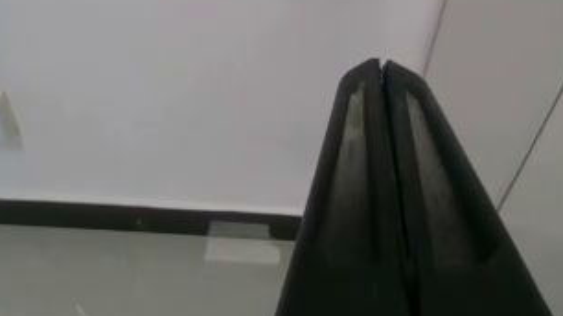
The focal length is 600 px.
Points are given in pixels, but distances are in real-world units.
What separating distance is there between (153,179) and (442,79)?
0.475m

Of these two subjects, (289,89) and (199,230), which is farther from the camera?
(199,230)

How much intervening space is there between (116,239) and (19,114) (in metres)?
0.270

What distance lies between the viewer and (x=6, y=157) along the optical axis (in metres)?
0.898

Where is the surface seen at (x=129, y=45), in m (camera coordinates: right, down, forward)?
(-0.178, -0.135, 0.720)

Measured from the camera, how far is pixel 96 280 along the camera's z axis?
3.160 feet

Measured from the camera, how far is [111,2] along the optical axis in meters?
0.674

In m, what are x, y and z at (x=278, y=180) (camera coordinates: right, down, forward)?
(-0.002, 0.032, 0.904)

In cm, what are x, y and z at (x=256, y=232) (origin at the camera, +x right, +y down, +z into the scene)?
(-3.8, 11.8, 99.8)

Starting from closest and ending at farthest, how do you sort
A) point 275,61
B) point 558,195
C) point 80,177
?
point 558,195
point 275,61
point 80,177

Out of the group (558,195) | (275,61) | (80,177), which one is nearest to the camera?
(558,195)

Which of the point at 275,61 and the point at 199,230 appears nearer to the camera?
the point at 275,61

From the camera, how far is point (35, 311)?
93.6cm

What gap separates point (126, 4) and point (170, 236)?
44.4cm

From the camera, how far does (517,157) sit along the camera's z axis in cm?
42.8

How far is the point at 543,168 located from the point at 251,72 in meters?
0.410

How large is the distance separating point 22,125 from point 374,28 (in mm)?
495

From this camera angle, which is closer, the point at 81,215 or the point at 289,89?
the point at 289,89

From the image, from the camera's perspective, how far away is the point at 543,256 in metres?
0.511

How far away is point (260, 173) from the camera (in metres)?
0.894

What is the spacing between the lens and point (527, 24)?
0.416 m

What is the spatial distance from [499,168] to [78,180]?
0.667 m

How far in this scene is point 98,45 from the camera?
723 millimetres
